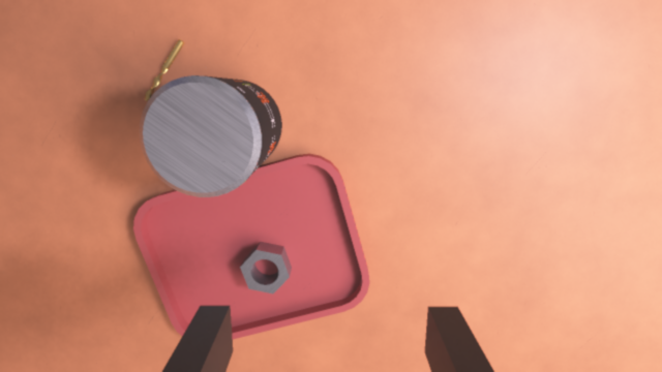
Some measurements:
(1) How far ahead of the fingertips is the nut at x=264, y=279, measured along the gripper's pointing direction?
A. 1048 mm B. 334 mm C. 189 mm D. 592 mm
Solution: C
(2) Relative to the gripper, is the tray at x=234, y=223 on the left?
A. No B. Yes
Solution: B
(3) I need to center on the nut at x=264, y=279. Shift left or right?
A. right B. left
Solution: B
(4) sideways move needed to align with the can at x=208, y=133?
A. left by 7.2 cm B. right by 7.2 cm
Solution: A
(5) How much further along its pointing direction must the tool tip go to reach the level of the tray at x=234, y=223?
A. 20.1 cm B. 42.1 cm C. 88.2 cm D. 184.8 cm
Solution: A
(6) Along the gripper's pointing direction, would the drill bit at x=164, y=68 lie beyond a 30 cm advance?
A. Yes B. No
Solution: B
